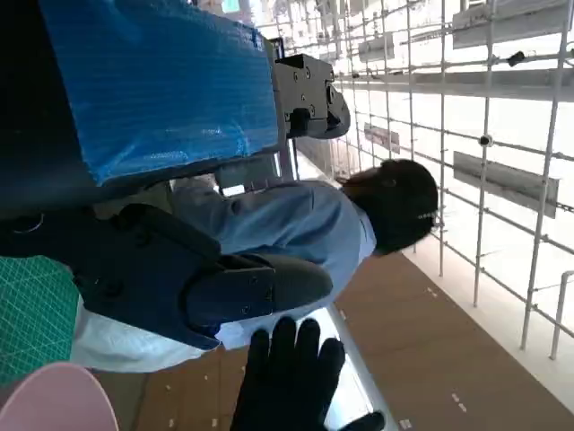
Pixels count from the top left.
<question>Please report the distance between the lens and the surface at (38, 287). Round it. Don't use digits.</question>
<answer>Forty-three centimetres</answer>
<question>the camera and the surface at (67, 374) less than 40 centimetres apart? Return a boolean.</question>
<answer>True</answer>
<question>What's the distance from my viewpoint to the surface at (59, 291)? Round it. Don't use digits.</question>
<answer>Forty-seven centimetres</answer>
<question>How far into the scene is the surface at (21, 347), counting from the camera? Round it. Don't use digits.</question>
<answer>Thirty-eight centimetres</answer>
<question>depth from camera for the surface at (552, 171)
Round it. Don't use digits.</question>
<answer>Two hundred fifty-two centimetres</answer>
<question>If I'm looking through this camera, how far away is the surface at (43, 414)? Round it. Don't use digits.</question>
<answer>Twenty-six centimetres</answer>
